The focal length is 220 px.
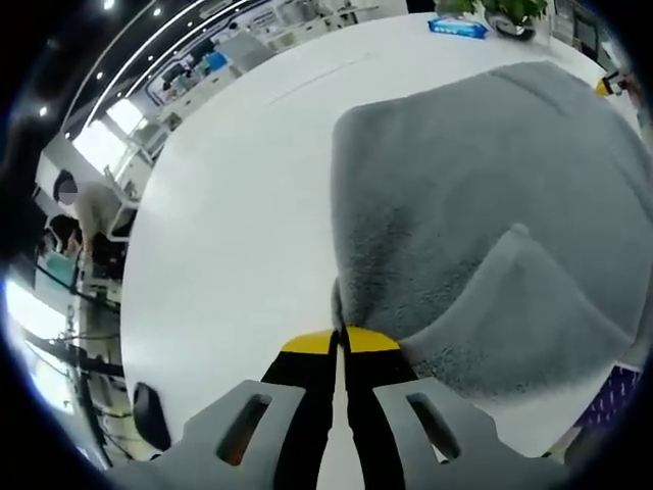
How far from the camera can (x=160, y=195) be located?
1.219 ft

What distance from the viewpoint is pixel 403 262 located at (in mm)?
130

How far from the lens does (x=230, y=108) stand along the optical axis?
1.541 feet

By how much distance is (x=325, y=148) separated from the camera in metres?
0.22

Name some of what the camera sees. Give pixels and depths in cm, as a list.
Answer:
- counter (234, 225): 20.9 cm
- towel (490, 214): 11.9 cm

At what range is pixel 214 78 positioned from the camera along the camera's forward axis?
1653 mm

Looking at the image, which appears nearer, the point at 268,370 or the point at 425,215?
the point at 268,370

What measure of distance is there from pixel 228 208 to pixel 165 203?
23.8 cm

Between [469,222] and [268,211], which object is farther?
[268,211]

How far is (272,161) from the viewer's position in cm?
24.0

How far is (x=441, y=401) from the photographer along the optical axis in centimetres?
4.6

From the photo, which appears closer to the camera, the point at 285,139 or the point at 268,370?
the point at 268,370

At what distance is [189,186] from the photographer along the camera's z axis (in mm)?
311

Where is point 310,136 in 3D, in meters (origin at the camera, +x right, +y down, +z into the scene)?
(-0.029, -0.121, 0.239)

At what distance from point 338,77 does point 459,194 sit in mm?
335

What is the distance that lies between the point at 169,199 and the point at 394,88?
435mm

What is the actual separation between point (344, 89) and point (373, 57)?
175 millimetres

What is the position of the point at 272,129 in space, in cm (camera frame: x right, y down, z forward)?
(-9.2, -16.1, 28.6)
